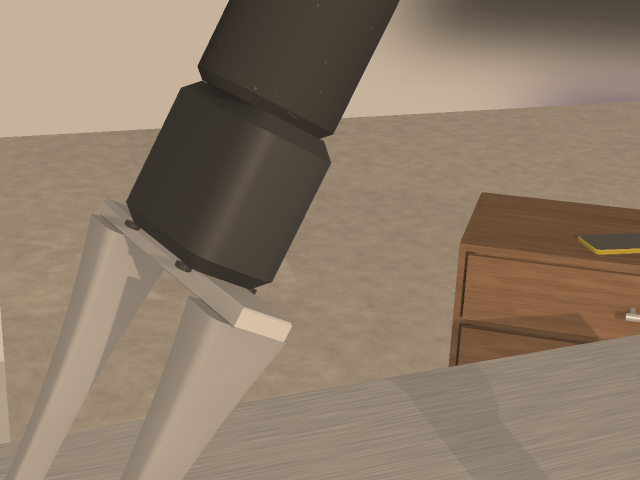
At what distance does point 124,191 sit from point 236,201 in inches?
138.67

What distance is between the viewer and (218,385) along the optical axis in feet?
0.86

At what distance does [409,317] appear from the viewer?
2.70 metres

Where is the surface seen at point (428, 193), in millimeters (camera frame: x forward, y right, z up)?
(3835, 421, 181)

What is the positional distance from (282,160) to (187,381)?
6.4cm

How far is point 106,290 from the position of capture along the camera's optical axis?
0.31 m

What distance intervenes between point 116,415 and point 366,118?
125.02 inches

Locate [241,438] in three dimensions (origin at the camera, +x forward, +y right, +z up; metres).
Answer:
(0.924, -0.073, -0.186)

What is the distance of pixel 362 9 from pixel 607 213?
4.801ft

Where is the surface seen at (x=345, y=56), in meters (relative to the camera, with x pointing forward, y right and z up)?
(0.270, 0.007, 0.050)

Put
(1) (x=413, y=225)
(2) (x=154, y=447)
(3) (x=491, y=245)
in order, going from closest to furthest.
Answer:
(2) (x=154, y=447) → (3) (x=491, y=245) → (1) (x=413, y=225)

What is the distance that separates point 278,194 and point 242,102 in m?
0.03

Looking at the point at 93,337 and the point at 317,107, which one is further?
the point at 93,337

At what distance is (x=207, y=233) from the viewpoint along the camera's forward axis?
0.26 m

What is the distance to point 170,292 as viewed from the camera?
2.80 meters

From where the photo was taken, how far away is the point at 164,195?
0.918 feet

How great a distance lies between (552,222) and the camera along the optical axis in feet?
5.23

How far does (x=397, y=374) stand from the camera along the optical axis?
2.38 meters

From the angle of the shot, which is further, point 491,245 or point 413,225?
point 413,225

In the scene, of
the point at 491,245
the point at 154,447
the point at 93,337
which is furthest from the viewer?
the point at 491,245

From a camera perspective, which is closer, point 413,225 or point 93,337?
point 93,337

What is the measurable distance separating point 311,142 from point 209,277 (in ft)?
0.15

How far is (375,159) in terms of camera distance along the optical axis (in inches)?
169.17
